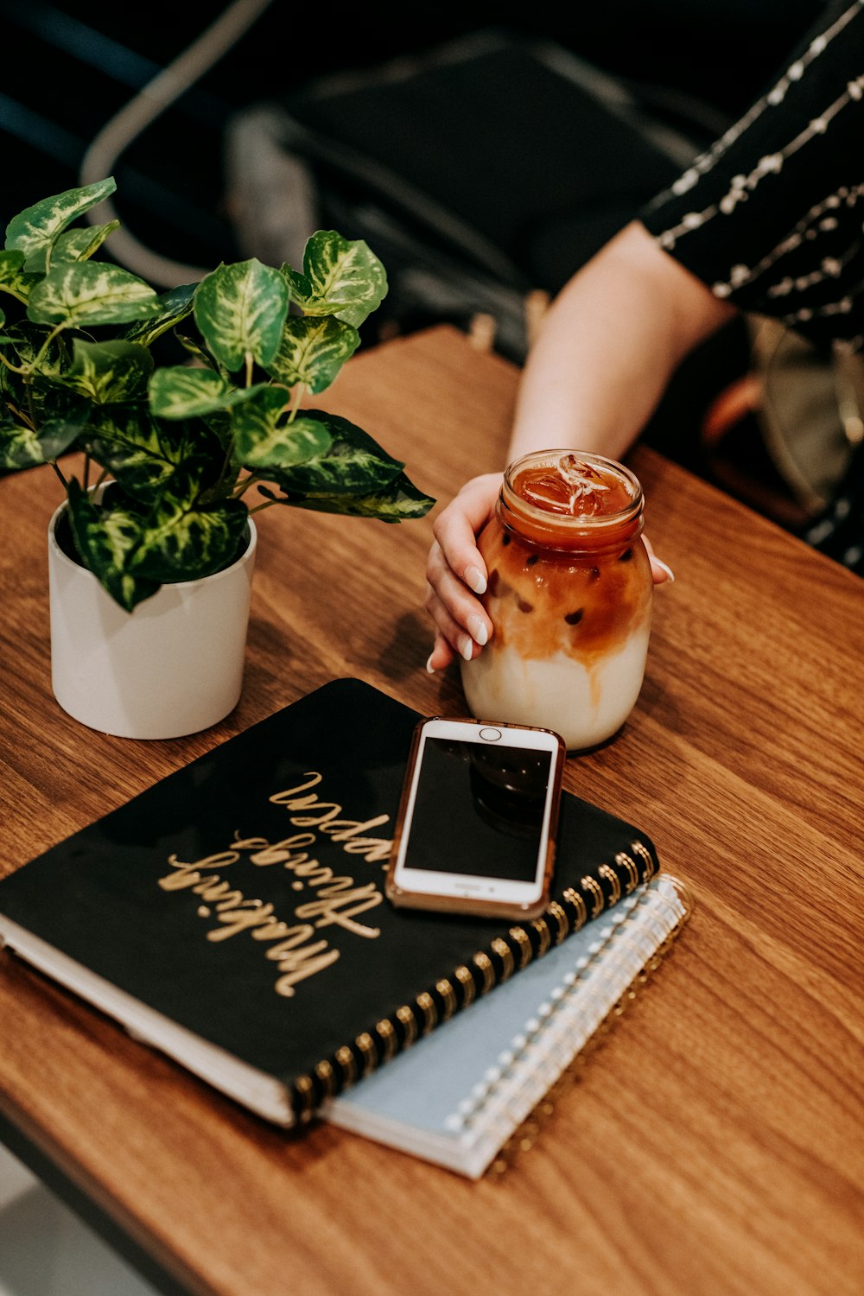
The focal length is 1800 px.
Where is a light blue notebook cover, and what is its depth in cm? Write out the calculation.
Location: (511, 1039)
Edges: (378, 1140), (684, 894)
Span in pixels = sqrt((684 - 378)^2 + (1140 - 894)^2) = 393 px
Physical span: about 16.9 cm
Depth = focal length * physical span / span in pixels = 1800 * 16.9 / 393 = 77.4 cm
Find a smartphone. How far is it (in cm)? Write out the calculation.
Location: (478, 818)
Edges: (457, 911), (498, 725)
Span in pixels = sqrt((498 - 457)^2 + (911 - 725)^2) = 190 px
Physical span: about 8.9 cm
Depth = focal length * physical span / span in pixels = 1800 * 8.9 / 190 = 84.3 cm
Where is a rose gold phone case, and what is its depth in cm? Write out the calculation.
Location: (454, 899)
Edges: (452, 912), (504, 723)
Span in pixels = sqrt((504 - 452)^2 + (912 - 723)^2) = 196 px
Physical span: about 8.7 cm
Depth = focal length * physical span / span in pixels = 1800 * 8.7 / 196 = 79.9 cm
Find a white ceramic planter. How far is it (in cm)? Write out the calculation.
Location: (147, 650)
Edges: (51, 644), (245, 652)
Span in pixels = sqrt((245 - 51)^2 + (652 - 644)^2) = 194 px
Physical span: about 9.6 cm
Depth = focal length * physical span / span in pixels = 1800 * 9.6 / 194 = 89.1 cm
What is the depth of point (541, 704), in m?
0.907
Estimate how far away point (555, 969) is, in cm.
80.8
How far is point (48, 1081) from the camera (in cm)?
75.5
